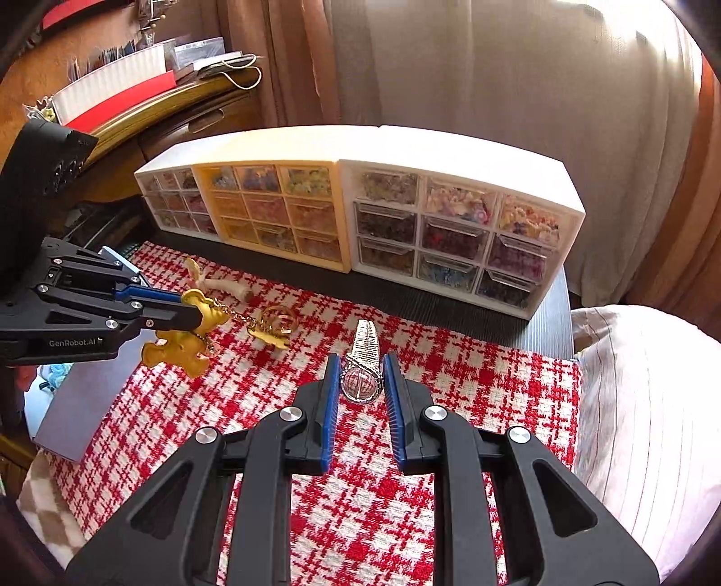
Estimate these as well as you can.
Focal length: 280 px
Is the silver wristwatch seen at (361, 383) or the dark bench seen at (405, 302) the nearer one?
silver wristwatch
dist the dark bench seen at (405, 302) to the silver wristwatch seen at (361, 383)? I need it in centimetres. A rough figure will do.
14
